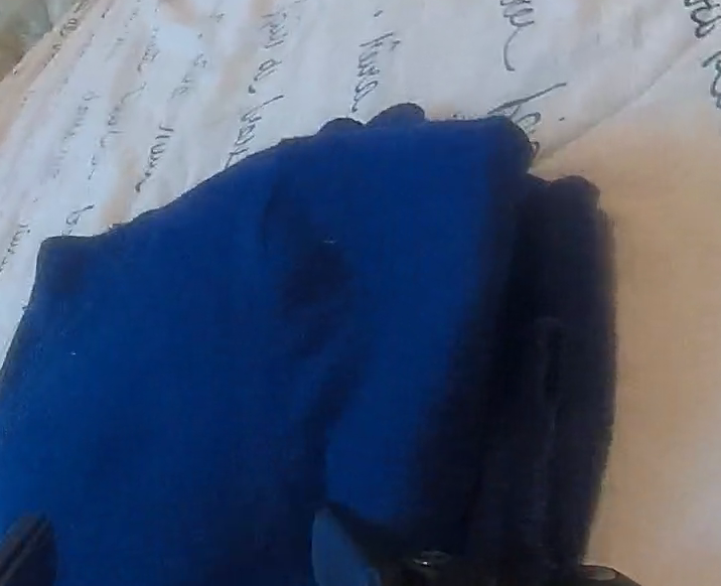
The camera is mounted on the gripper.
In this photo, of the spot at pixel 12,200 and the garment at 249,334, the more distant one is the spot at pixel 12,200.
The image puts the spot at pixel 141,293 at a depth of 24.0 cm.
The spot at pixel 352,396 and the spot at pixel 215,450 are 3.8 cm apart.
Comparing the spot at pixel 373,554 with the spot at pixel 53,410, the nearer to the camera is the spot at pixel 373,554.
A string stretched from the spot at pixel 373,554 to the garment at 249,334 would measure 10.4 cm.
